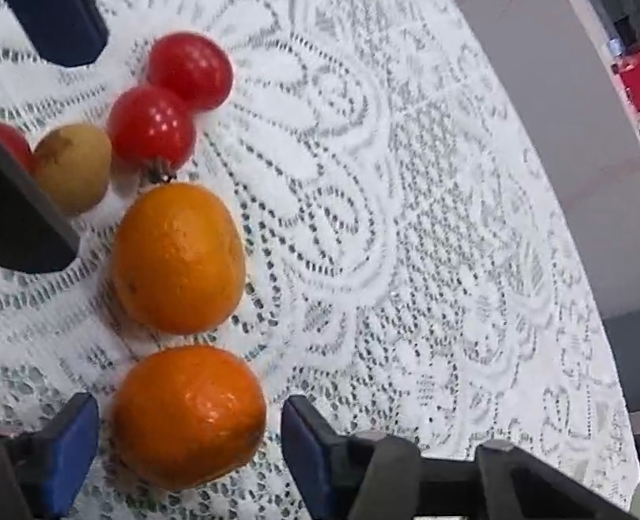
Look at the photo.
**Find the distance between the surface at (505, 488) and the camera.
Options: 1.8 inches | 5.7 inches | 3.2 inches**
3.2 inches

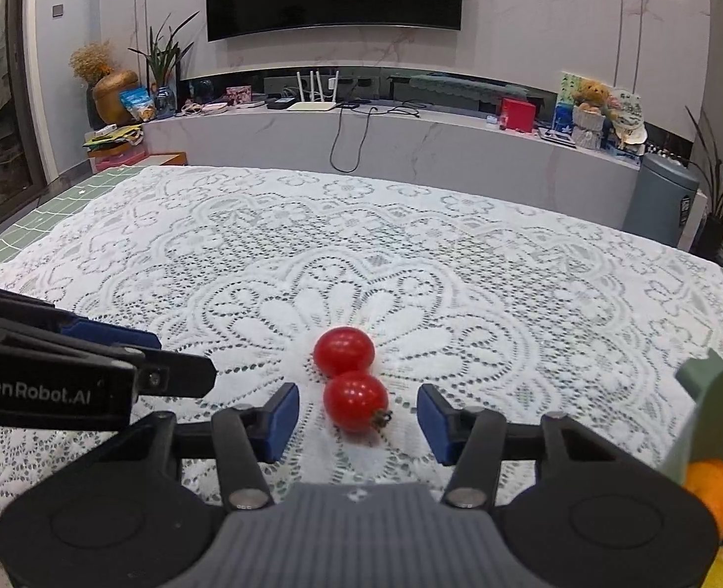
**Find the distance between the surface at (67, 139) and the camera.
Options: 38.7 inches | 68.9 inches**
68.9 inches

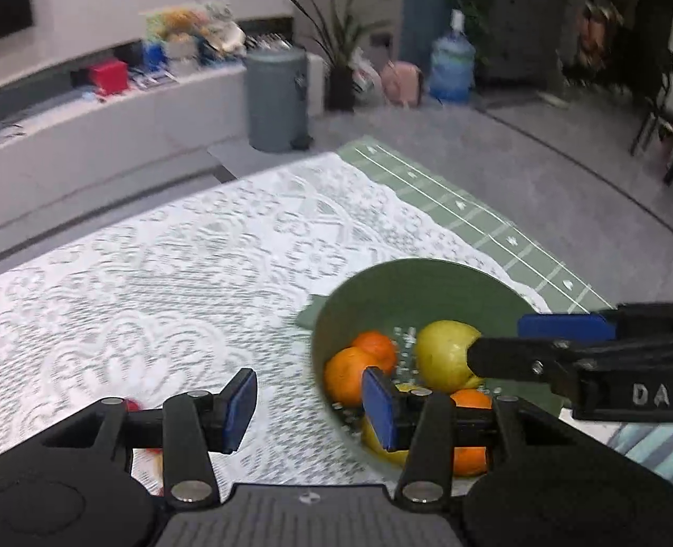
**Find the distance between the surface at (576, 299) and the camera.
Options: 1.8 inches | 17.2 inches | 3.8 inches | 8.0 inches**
17.2 inches

